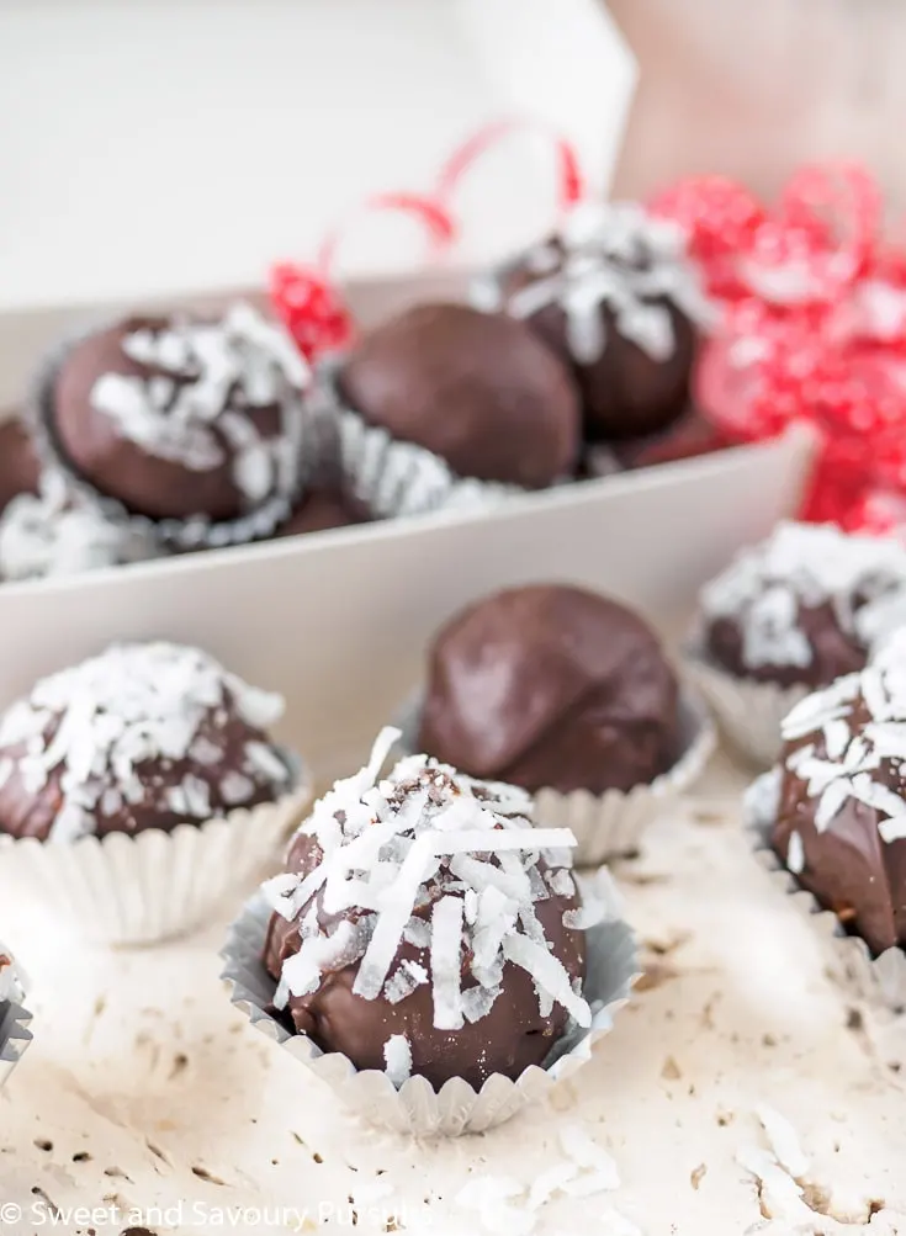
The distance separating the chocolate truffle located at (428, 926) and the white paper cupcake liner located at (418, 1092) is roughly 0.7 inches.
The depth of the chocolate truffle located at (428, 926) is 8.0 inches.
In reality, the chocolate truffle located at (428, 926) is 1.3 inches wide.
